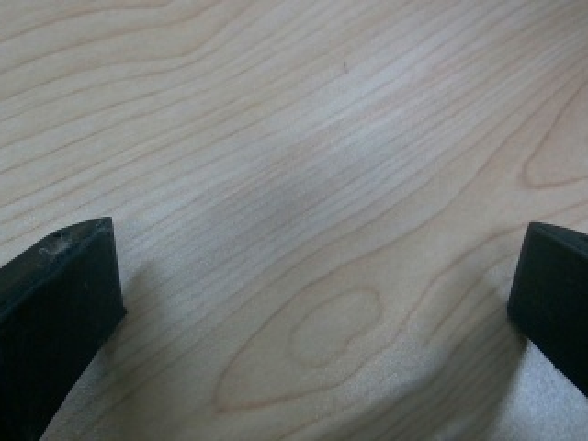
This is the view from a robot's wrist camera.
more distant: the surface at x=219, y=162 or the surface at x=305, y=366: surface at x=219, y=162
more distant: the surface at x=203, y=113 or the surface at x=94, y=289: surface at x=203, y=113
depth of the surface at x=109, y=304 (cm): 7.8
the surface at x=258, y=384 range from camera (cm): 8.8
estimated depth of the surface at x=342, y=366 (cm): 9.1
